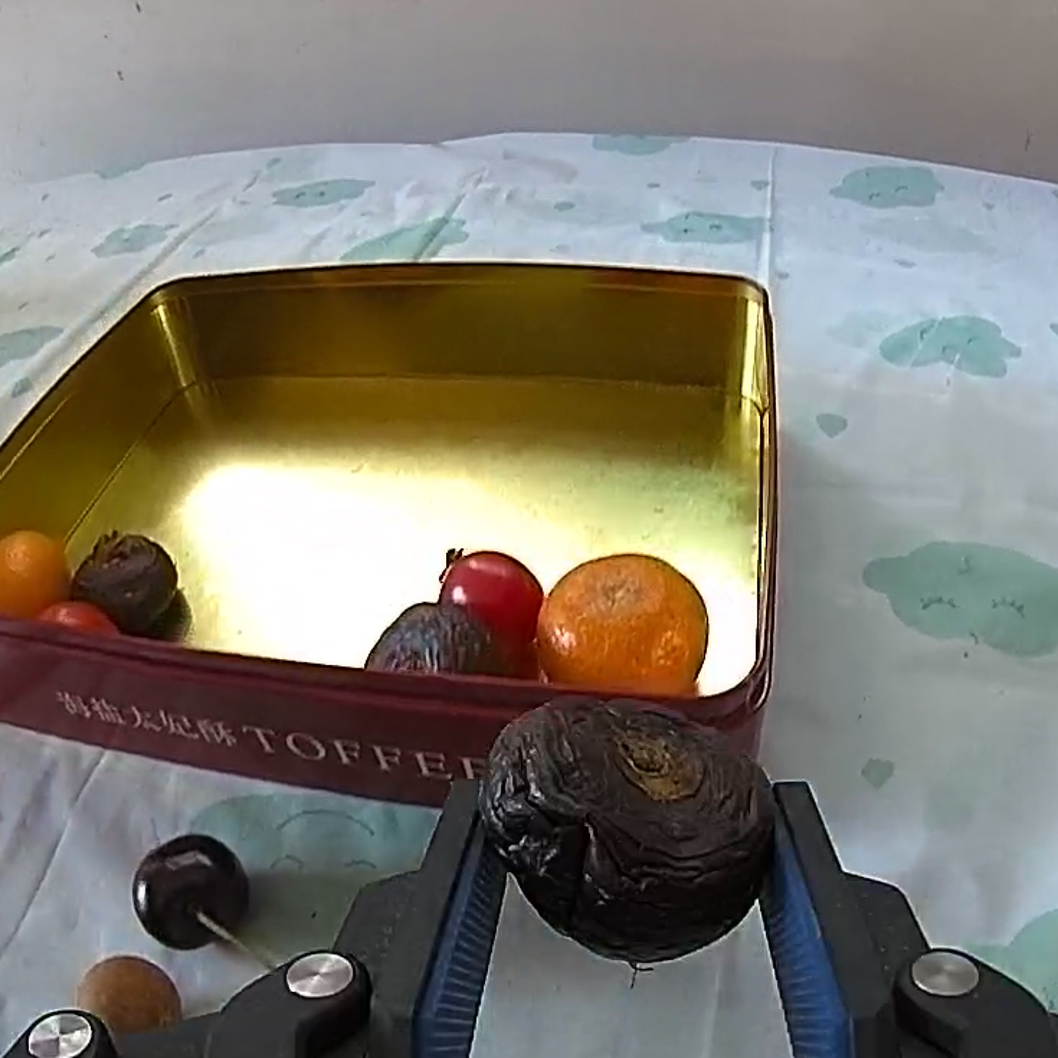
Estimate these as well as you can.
- To pan the camera from the wrinkled black-brown passion fruit near <629, 831> toward the dark stemmed cherry near <192, 890>, which way should it turn, right or left?
A) right
B) left
- B
- Leaving out the nearer of the wrinkled black-brown passion fruit near <629, 831> and the dark stemmed cherry near <192, 890> to the camera, is the wrinkled black-brown passion fruit near <629, 831> the one left?
A) yes
B) no
- B
- If the dark stemmed cherry near <192, 890> is towed to the right on screen, is it being pulled toward the wrinkled black-brown passion fruit near <629, 831>?
A) yes
B) no
- A
